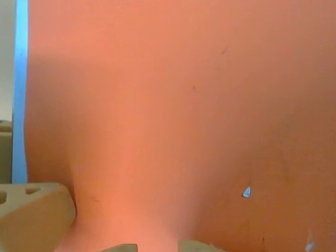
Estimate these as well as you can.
The z-distance from the camera to pixel (65, 150) is 14.2 cm.
The camera is separated from pixel (12, 241) by 11.3 cm.
Comparing how far pixel (24, 24) and pixel (87, 30) are from the camera, the nearer is pixel (87, 30).
Pixel (117, 8) lies at roughly 12.0 cm from the camera.
Pixel (2, 126) and pixel (12, 241) sit about 9.4 cm from each other.
